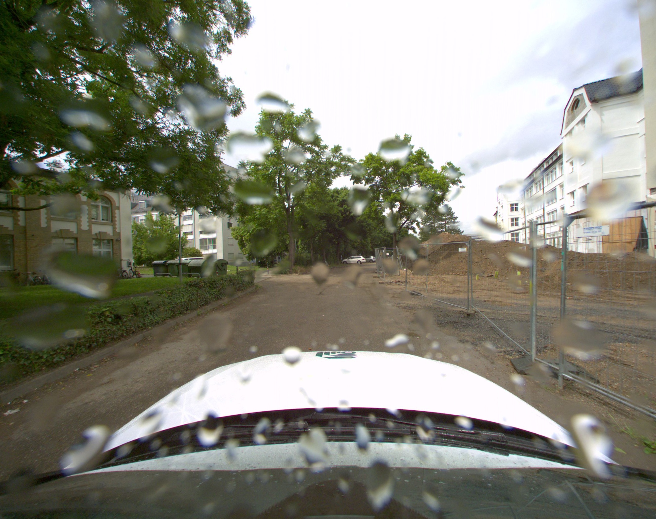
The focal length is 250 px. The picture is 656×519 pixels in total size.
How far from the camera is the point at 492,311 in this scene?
6685mm

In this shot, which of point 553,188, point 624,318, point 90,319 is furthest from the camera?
point 553,188

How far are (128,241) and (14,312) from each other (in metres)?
17.7

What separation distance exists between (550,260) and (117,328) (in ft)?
60.9

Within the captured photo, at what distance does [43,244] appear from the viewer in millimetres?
16699

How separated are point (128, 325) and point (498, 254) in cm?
1894

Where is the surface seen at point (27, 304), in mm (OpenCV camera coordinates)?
(-9048, 1367, 7275)

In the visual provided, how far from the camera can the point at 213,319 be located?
618 centimetres

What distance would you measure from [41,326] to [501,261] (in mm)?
19272

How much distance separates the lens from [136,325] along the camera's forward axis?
15.0 feet

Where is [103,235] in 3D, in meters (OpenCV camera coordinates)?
(-18.30, -1.74, 19.57)

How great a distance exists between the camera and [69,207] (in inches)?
865

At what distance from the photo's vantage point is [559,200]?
43.5 meters

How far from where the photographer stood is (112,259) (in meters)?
20.2

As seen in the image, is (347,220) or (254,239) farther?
(254,239)

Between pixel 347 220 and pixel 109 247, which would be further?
pixel 347 220

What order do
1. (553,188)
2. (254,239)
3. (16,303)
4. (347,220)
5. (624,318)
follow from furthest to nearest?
(553,188) → (254,239) → (347,220) → (16,303) → (624,318)

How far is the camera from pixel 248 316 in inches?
253

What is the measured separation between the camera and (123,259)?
2066cm

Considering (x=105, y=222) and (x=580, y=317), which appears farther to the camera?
(x=105, y=222)

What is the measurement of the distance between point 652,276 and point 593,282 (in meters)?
1.57

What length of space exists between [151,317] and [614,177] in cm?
4041

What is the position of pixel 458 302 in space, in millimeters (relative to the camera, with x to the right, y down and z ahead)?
(4191, 1468, 8166)
